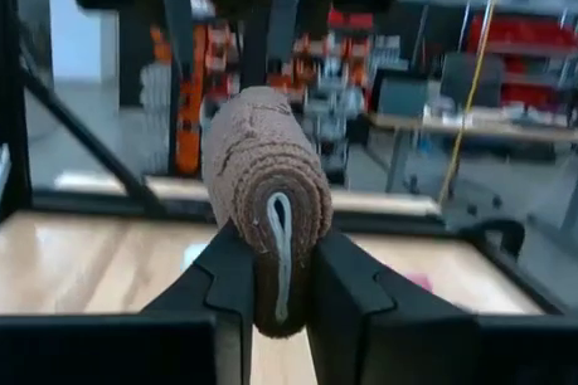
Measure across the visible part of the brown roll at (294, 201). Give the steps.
Real size ~ 2.2 cm
Edge pixels: (236, 224), (329, 189)
Size in the image = sqrt((329 - 236)**2 + (224 - 189)**2) = 99 px
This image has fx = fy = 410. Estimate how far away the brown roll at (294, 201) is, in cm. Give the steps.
Depth = focal length * real size / size in the image = 410 * 2.2 / 99 = 9.1 cm
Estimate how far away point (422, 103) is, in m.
2.135
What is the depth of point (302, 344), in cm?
40.8
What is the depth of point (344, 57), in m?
2.132
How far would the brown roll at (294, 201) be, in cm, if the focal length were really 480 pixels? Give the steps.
Depth = focal length * real size / size in the image = 480 * 2.2 / 99 = 10.7 cm
